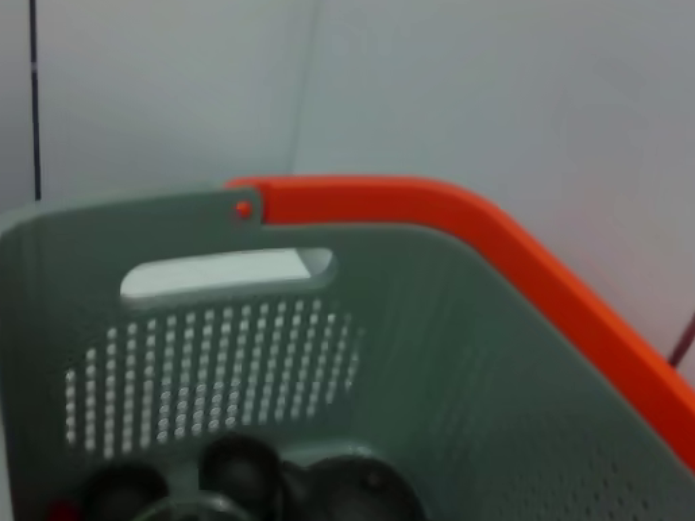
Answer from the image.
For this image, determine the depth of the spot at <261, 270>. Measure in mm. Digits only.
673

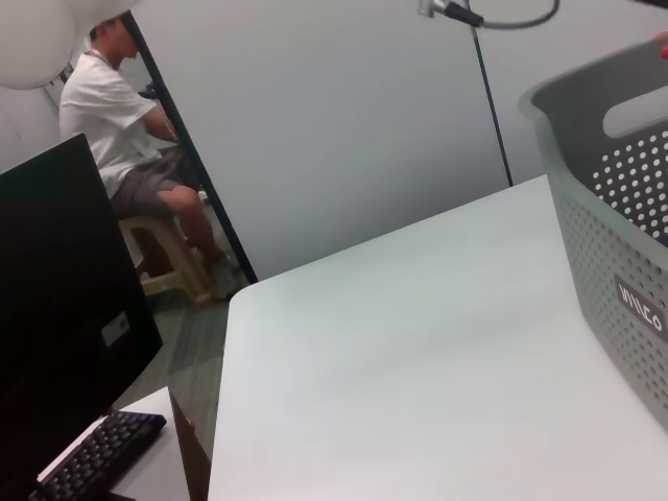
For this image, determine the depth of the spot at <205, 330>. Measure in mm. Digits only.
2354

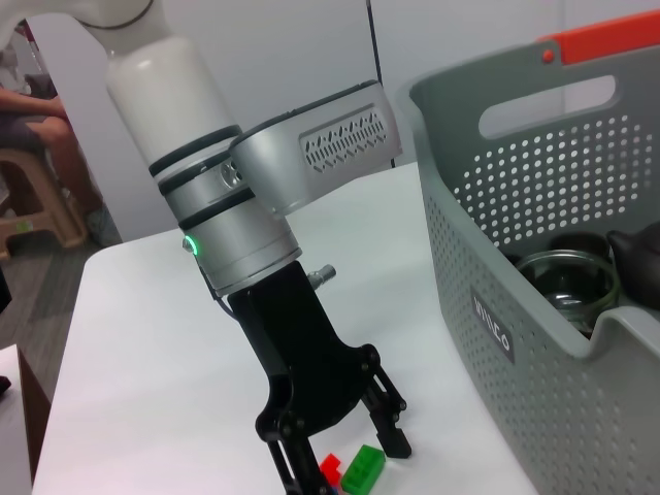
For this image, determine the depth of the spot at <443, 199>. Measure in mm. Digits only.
368

